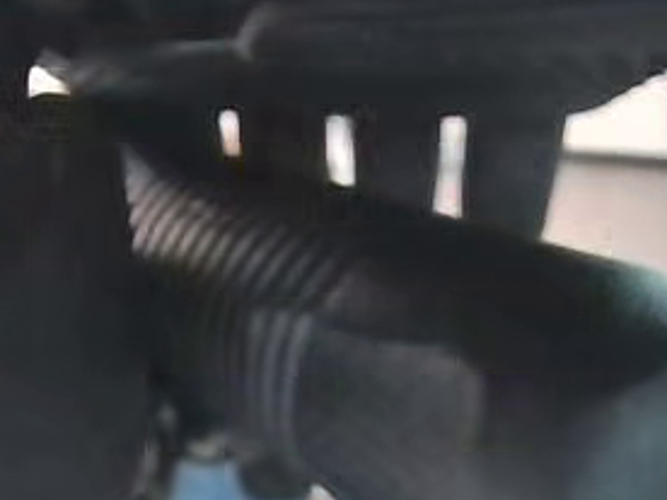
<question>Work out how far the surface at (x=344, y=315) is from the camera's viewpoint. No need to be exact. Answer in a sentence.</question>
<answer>In this image, the depth of the surface at (x=344, y=315) is roughly 7 centimeters.</answer>
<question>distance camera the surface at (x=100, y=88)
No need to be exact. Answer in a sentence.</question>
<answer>The photo places the surface at (x=100, y=88) at a depth of 8 centimeters.</answer>
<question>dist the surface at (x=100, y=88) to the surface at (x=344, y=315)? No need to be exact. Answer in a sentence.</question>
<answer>Going straight from the surface at (x=100, y=88) to the surface at (x=344, y=315) covers 3 centimeters.</answer>
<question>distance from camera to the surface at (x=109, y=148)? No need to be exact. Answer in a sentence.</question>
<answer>Looking through the camera, the surface at (x=109, y=148) is about 7 centimeters away.</answer>
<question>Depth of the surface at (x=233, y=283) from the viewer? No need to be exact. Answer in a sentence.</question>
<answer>The distance between the lens and the surface at (x=233, y=283) is 8 centimeters.</answer>
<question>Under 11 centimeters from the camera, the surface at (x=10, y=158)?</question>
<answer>Yes.</answer>
